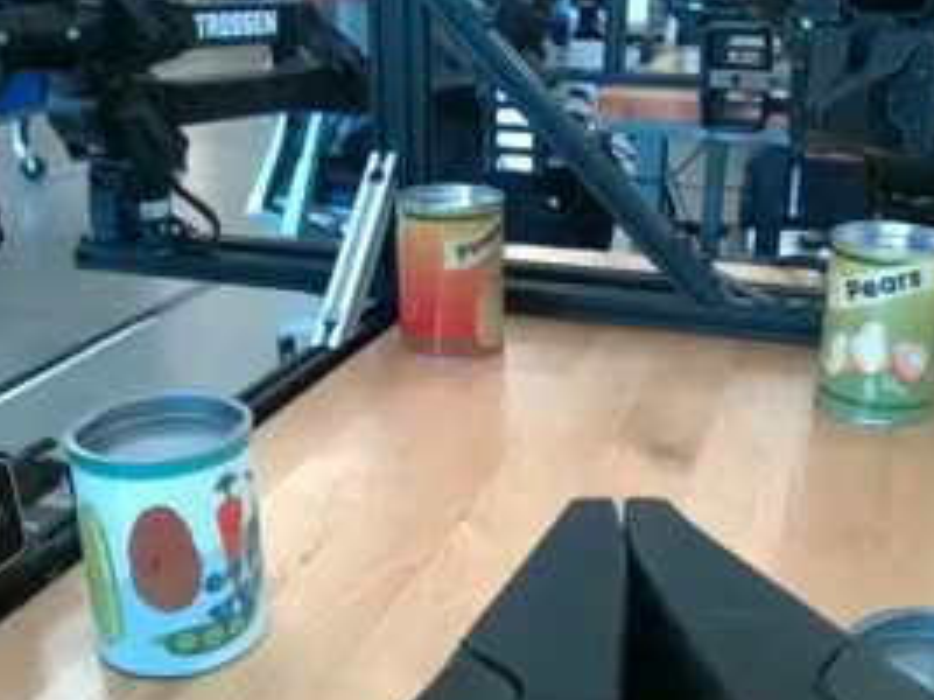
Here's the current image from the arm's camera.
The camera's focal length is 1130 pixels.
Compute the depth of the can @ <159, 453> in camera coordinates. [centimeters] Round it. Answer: ~41cm
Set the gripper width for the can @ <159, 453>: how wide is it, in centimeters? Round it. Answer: ~6cm
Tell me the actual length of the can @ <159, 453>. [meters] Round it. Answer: ~0.10m
